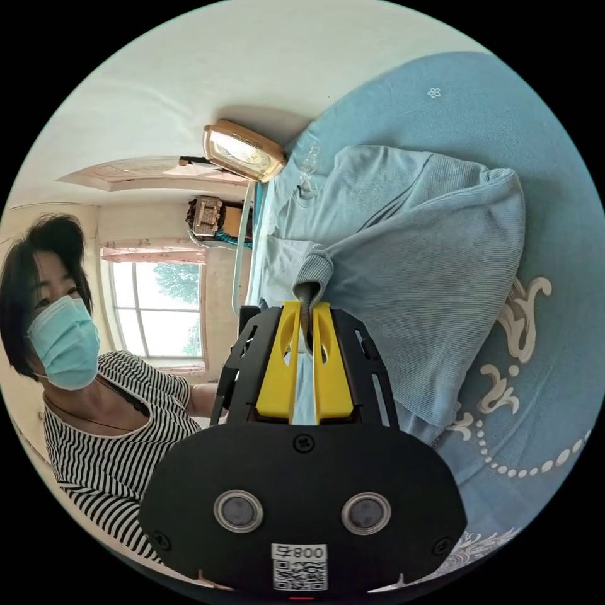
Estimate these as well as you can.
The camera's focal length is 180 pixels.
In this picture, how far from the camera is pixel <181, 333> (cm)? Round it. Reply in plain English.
About 327 cm.

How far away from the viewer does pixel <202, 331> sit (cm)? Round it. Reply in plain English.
325 cm.

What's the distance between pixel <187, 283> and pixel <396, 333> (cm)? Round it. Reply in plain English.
Around 363 cm, point to point.

